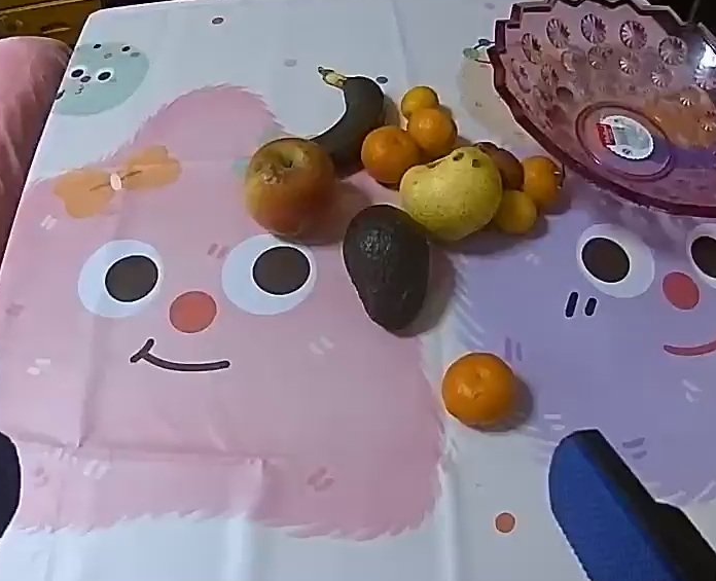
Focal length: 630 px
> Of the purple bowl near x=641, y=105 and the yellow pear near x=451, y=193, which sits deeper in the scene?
purple bowl
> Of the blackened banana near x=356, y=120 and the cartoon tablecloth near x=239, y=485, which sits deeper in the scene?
blackened banana
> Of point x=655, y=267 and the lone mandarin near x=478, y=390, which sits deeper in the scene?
point x=655, y=267
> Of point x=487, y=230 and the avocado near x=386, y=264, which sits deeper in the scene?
point x=487, y=230
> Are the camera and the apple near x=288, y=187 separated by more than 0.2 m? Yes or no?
yes
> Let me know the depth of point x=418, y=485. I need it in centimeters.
37.5
